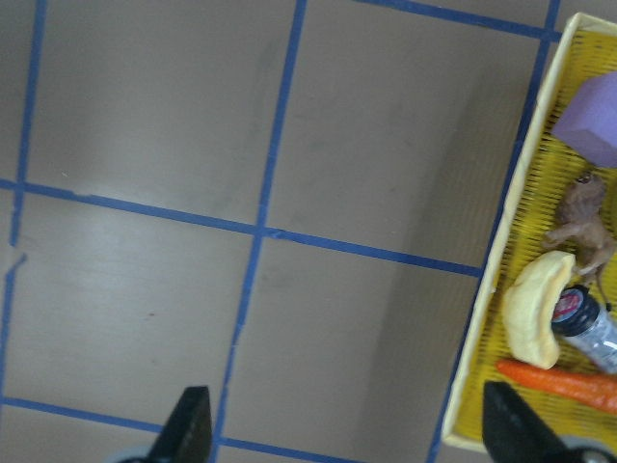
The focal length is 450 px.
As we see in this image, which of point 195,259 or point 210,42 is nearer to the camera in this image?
point 210,42

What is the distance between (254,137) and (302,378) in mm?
258

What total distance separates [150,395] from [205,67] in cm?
34.7

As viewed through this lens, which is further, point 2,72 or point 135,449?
point 135,449

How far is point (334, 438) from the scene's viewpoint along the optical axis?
1.616ft

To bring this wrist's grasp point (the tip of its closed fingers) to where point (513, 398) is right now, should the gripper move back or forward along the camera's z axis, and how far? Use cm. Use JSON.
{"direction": "back", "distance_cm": 3.0}

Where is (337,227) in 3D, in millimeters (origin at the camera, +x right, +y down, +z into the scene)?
(28, -6, 454)

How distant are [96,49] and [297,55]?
0.191 meters

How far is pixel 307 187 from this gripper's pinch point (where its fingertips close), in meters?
0.305

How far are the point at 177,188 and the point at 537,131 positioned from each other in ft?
1.096

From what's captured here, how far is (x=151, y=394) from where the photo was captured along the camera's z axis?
0.484 metres

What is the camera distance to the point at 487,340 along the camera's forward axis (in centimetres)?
46.2

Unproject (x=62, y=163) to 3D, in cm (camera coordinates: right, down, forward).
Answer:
(-24.5, -6.9, 44.2)

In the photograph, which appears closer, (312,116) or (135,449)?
(312,116)

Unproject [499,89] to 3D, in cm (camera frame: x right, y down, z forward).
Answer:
(18.4, -13.9, 43.2)

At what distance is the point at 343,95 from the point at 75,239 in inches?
12.03

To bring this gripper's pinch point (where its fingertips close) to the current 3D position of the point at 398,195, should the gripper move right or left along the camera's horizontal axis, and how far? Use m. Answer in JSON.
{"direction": "right", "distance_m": 0.077}

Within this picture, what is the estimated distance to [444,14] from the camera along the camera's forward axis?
421mm

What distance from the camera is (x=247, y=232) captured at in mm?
455

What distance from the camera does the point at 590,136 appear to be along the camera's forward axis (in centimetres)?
38.2

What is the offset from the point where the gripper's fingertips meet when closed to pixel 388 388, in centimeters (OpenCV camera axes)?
(7.2, 11.0, 32.3)

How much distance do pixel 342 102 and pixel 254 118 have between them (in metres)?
0.086

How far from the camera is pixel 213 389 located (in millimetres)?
483

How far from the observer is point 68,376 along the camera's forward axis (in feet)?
1.575

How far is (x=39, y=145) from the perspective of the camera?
0.439 metres
